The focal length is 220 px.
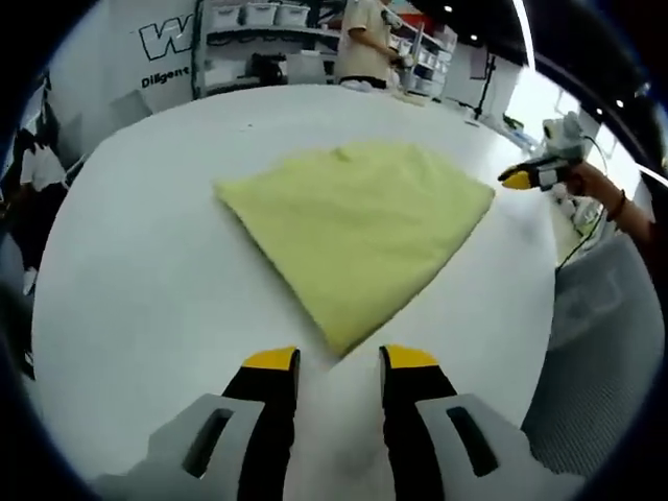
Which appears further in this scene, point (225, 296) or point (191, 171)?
point (191, 171)

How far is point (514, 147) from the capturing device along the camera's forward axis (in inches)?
39.57

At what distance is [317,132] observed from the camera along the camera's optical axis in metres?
0.374

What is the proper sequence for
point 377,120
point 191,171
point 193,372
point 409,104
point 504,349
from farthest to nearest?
point 409,104
point 377,120
point 191,171
point 504,349
point 193,372

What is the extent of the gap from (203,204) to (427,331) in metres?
0.248

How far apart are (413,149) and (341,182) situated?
208 millimetres

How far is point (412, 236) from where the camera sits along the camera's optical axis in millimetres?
201

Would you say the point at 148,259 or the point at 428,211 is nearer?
the point at 148,259

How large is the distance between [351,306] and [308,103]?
62.1 centimetres

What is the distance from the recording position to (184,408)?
85mm

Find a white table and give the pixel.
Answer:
[136,271]

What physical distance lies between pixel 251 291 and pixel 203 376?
0.236 ft

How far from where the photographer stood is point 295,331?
13.8 centimetres

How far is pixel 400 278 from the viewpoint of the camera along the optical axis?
16.9 cm

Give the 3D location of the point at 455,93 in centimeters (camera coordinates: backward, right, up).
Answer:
(-338.4, 250.2, 337.1)

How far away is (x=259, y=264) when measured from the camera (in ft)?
0.552

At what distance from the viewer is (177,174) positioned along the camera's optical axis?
0.237m

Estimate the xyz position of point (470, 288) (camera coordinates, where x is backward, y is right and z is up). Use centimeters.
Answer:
(-18.3, 12.5, -3.7)
